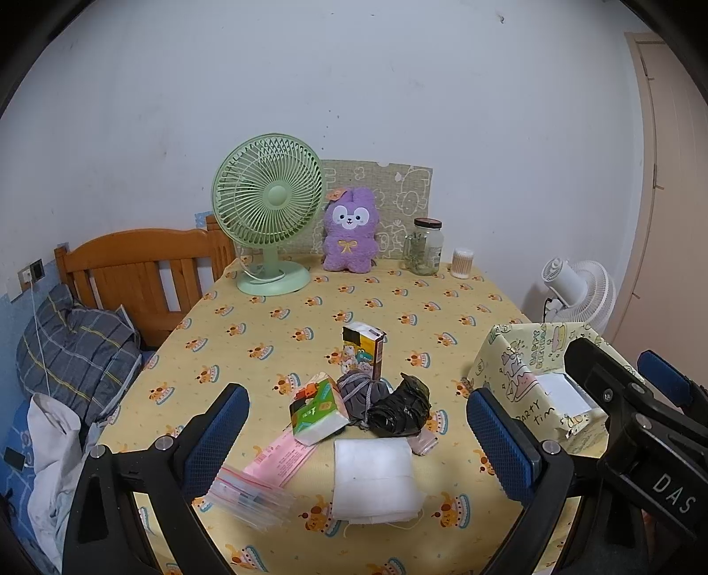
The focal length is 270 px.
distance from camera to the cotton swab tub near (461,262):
673 mm
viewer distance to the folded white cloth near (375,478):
200 mm
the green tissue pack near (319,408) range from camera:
248 mm
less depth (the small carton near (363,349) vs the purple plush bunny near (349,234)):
the small carton
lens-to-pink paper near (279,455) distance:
230 mm
